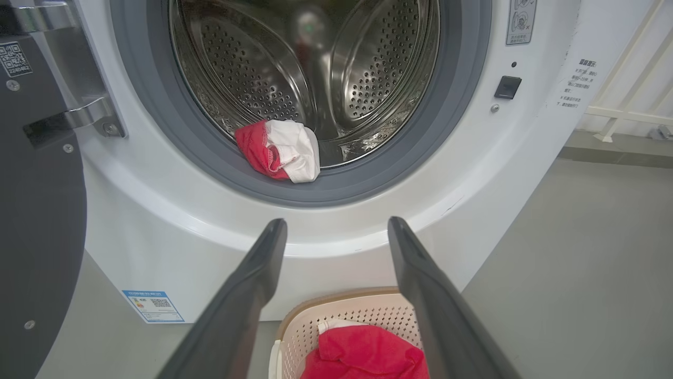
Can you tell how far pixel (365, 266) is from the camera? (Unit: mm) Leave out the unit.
378
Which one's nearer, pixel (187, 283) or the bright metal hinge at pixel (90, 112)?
bright metal hinge at pixel (90, 112)
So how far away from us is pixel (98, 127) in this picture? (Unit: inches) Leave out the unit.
10.0
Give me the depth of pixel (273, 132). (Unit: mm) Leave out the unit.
357
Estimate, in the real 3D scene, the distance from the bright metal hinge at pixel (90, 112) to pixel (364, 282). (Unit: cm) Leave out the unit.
38.7
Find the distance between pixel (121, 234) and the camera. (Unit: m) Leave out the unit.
0.331
